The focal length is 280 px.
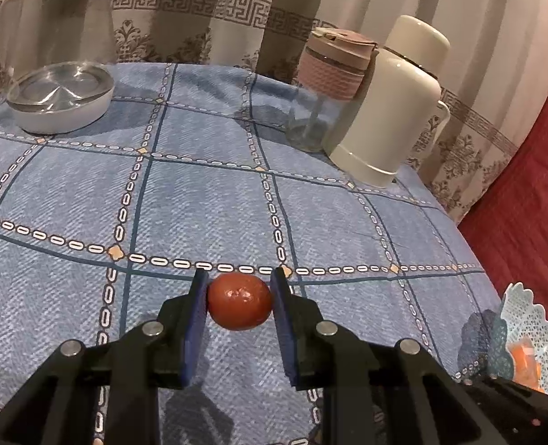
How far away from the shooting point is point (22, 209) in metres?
0.148

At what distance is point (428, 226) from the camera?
35.2 centimetres

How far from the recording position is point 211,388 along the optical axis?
0.135m

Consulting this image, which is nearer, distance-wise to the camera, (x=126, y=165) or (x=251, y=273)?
(x=251, y=273)

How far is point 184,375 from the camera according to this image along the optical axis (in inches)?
2.57

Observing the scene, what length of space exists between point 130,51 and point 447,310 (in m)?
0.597

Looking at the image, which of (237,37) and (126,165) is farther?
(237,37)

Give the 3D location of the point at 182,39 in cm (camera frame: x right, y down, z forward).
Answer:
(-15.5, -32.6, 39.4)

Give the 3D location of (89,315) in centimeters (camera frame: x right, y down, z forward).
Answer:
(-10.8, 5.8, 13.2)

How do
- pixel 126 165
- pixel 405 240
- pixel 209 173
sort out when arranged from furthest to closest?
pixel 405 240
pixel 209 173
pixel 126 165

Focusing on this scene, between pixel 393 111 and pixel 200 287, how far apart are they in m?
0.325

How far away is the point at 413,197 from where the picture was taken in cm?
40.4

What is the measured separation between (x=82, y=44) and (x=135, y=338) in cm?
43.1

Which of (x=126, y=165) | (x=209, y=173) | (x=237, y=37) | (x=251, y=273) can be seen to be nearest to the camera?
(x=251, y=273)

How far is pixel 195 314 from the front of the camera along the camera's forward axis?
0.295 feet

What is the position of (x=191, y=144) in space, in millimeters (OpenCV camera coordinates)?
(-91, -87, 289)

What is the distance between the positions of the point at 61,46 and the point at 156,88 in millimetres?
163

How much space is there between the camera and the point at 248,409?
0.436ft

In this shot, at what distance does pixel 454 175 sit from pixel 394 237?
597 millimetres

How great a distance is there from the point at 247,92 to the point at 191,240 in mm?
298

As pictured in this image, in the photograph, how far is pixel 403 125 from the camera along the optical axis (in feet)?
1.062

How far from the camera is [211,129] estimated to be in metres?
0.328

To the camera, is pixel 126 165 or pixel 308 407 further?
pixel 126 165
